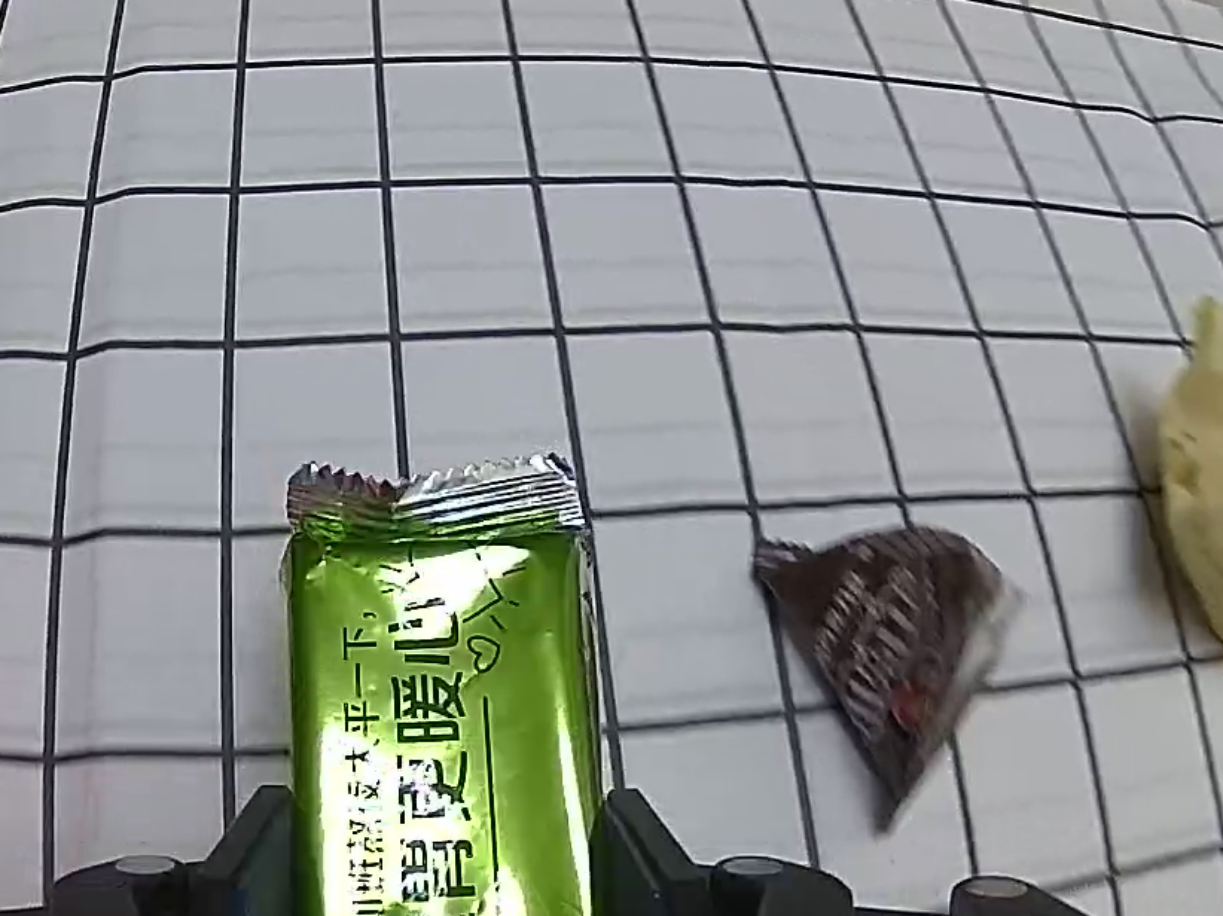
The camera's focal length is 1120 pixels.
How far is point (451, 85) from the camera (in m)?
0.267
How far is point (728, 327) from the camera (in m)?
0.242
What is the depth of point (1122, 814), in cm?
20.2
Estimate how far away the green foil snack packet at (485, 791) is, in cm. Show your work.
True size ≈ 3.9 cm
Opposite edges: (293, 799), (602, 787)
Size in pixels = √((602 − 293)² + (799 − 787)²) = 309 px
Distance = focal length × true size / size in pixels = 1120 × 3.9 / 309 = 14.1 cm
